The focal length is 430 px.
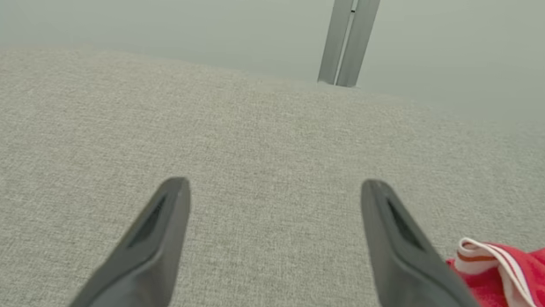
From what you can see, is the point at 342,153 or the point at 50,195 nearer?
the point at 50,195

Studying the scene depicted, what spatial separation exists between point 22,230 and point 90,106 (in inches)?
5.78

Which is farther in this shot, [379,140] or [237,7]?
[237,7]

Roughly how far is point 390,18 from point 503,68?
0.239 metres

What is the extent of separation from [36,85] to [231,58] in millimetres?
466

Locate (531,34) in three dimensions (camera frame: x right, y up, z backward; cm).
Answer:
(46.2, 21.2, -76.8)

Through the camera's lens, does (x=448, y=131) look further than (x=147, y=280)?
Yes

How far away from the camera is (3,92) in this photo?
0.361 m

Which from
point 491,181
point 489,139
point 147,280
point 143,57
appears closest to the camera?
point 147,280

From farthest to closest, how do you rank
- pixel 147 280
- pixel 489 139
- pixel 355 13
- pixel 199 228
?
pixel 355 13 > pixel 489 139 > pixel 199 228 > pixel 147 280

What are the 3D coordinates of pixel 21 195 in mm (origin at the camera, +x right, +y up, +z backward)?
(-153, -25, -256)

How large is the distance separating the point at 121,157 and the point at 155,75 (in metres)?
0.155

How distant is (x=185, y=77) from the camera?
43.7 centimetres

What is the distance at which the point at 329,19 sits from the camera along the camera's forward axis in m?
0.766

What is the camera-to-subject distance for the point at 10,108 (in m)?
0.338

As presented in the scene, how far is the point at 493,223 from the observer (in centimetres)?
29.2

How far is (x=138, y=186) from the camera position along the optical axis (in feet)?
0.903

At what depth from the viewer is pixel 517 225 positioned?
0.966 ft

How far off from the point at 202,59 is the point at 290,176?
562 millimetres

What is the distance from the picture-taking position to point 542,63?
2.610ft

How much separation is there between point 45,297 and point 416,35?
0.738 meters

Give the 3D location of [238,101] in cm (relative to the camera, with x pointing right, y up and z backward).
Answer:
(-3.1, 4.8, -39.5)

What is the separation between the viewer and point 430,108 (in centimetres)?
46.0
